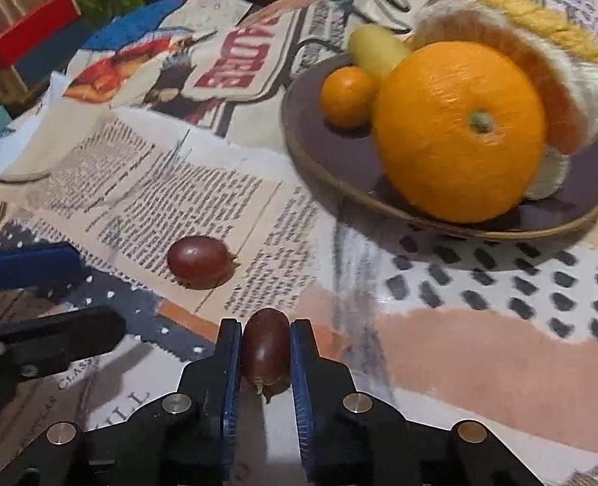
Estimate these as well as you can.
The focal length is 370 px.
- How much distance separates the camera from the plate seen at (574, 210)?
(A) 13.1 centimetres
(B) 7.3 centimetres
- (A)
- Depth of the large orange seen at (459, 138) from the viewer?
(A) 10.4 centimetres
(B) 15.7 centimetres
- (A)
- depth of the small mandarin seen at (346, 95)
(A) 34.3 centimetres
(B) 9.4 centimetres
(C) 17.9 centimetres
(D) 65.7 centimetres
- (C)
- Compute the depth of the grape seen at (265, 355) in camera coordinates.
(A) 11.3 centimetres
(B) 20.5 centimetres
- (A)
